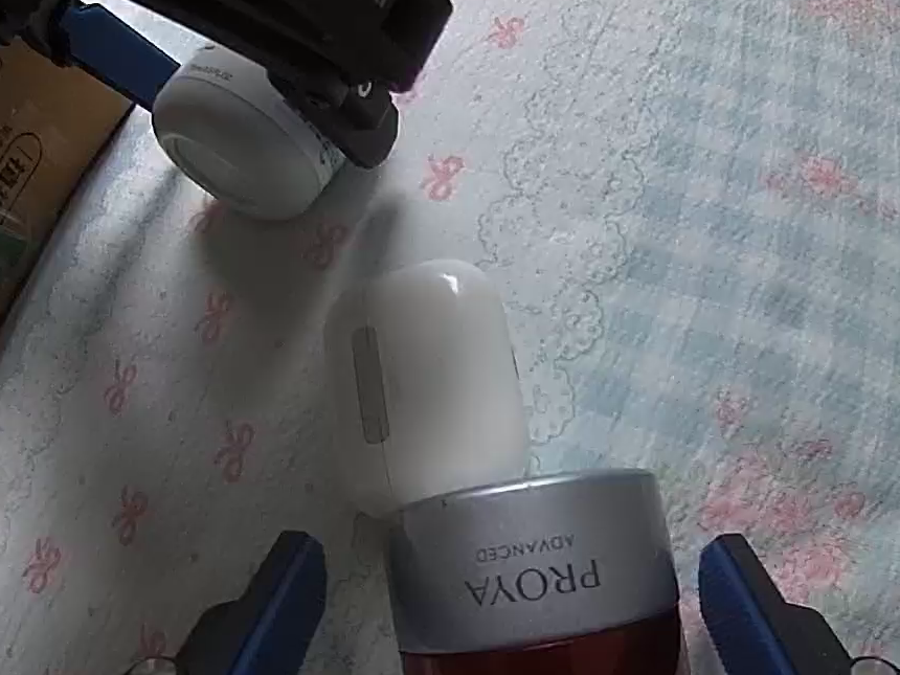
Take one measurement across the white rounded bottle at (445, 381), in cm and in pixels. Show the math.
Real size: about 4.0 cm
Edges: (337, 404), (516, 367)
Apparent size = sqrt((516 - 337)^2 + (404 - 367)^2) = 183 px
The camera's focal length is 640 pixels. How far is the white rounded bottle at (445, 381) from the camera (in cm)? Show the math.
Depth = focal length * real size / apparent size = 640 * 4.0 / 183 = 14.0 cm
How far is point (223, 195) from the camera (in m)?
0.16
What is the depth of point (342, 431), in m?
0.14
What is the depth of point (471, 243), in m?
0.16
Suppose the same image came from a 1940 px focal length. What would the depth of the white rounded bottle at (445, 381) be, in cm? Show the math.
Depth = focal length * real size / apparent size = 1940 * 4.0 / 183 = 42.4 cm
